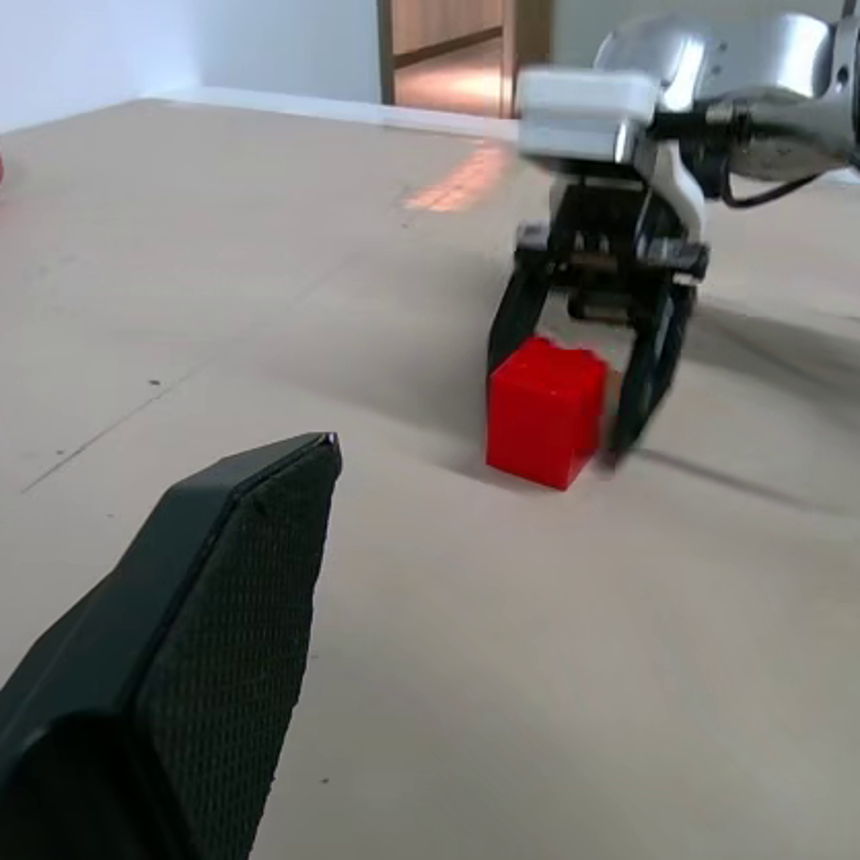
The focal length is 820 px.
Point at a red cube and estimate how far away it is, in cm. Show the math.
Location: (546, 393)
Endpoints: (536, 482), (552, 345)
Size in the image = sqrt((552 - 536)**2 + (482 - 345)**2) = 138 px
Physical size ~ 4.8 cm
Distance from the camera = focal length * physical size / size in the image = 820 * 4.8 / 138 = 28.5 cm
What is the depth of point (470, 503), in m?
0.28
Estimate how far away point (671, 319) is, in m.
0.31
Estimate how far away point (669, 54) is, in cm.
33.0
